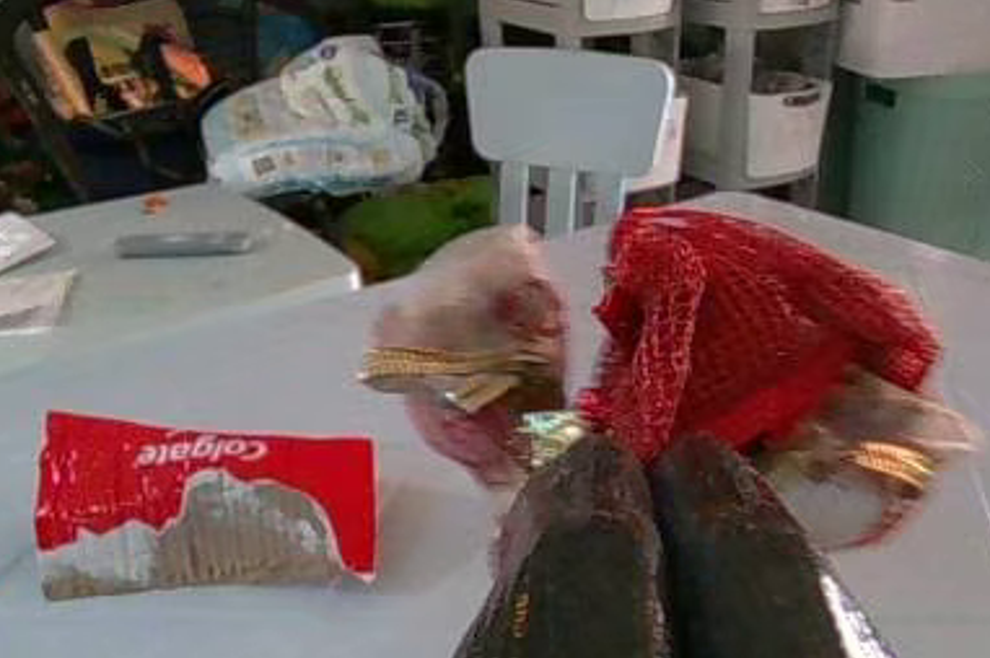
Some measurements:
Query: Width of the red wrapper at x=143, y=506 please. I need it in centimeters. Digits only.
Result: 5.0
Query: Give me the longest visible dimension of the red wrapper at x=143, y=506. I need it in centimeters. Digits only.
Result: 11.0
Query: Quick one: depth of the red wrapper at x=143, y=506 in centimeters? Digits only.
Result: 34.7
